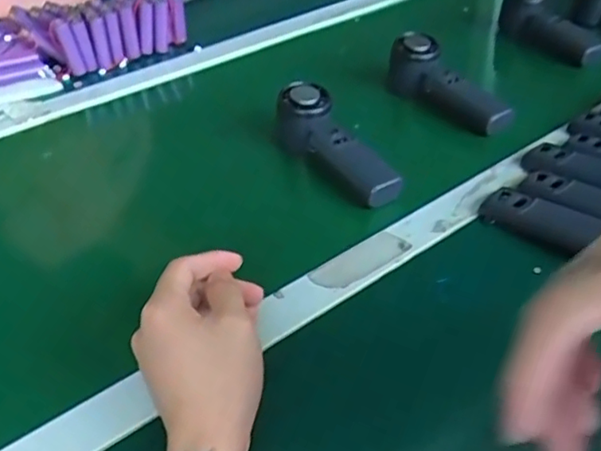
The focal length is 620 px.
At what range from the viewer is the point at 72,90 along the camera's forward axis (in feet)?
2.508

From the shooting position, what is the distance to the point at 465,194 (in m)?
0.566

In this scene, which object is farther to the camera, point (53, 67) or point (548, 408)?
point (53, 67)

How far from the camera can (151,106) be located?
87.8cm

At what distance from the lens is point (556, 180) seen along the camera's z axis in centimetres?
55.0

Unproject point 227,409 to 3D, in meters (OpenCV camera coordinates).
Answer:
(-0.039, 0.099, 0.336)

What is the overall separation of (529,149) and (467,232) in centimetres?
15.3

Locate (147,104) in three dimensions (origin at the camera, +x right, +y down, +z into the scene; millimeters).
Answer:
(-213, -168, 869)

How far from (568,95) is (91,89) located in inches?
24.39

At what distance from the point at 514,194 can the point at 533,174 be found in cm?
4.9

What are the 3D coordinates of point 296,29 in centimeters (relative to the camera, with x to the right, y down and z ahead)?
(-0.5, -26.1, 83.1)

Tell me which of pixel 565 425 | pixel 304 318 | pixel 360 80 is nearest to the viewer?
pixel 565 425

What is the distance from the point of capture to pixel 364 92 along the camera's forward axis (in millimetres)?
755

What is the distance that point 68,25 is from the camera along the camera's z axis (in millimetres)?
754

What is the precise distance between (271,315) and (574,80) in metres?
0.573

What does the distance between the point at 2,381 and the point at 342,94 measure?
540 millimetres

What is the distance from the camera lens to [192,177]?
1001mm

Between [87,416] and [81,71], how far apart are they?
0.521 meters

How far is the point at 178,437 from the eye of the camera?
325 mm

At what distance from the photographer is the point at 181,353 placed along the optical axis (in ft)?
1.134

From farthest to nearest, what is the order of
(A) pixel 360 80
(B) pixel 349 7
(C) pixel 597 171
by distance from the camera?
(B) pixel 349 7, (A) pixel 360 80, (C) pixel 597 171

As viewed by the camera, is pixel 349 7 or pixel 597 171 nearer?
pixel 597 171

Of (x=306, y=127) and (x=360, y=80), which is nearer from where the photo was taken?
(x=306, y=127)
